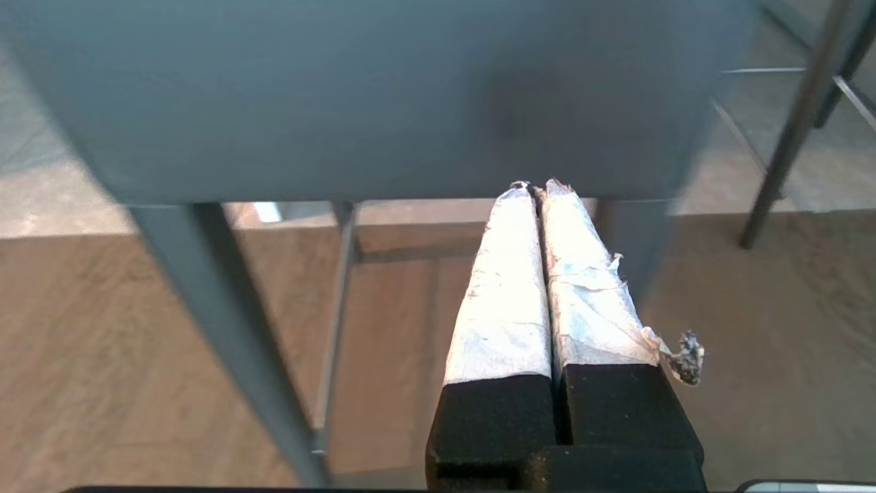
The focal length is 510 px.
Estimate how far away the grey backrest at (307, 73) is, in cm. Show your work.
Actual span ≈ 33.9 cm
Edge pixels: (27, 73), (714, 73)
Apparent span = 714 - 27 = 687 px
Distance from the camera = focal length · actual span / apparent span = 510 · 33.9 / 687 = 25.2 cm
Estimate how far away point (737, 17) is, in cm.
23.2
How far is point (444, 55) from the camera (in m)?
0.24
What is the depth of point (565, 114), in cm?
26.8
